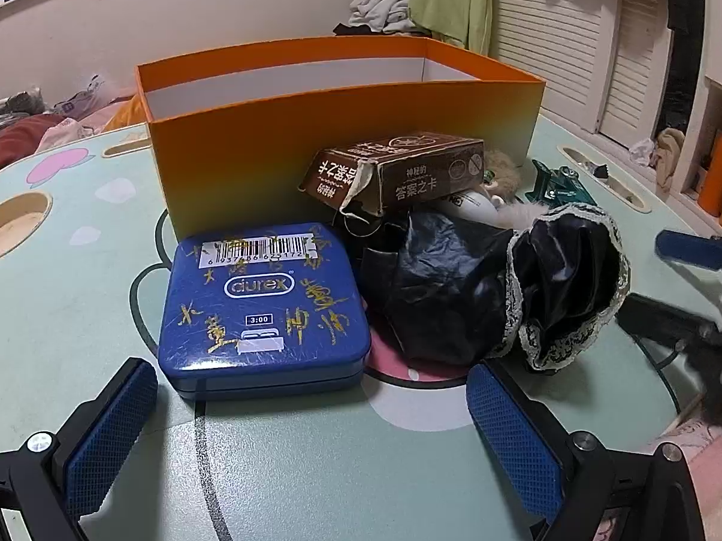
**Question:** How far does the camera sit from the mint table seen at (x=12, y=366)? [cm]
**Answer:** ~11.0cm

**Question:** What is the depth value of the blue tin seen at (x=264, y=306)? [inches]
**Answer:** ~4.4in

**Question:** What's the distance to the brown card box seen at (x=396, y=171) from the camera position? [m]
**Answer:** ~0.118m

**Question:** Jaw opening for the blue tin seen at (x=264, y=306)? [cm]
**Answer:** ~6.2cm

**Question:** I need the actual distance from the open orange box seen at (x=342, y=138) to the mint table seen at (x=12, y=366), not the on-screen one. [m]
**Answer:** ~0.167m

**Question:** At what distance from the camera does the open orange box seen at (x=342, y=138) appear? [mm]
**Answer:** ~143mm

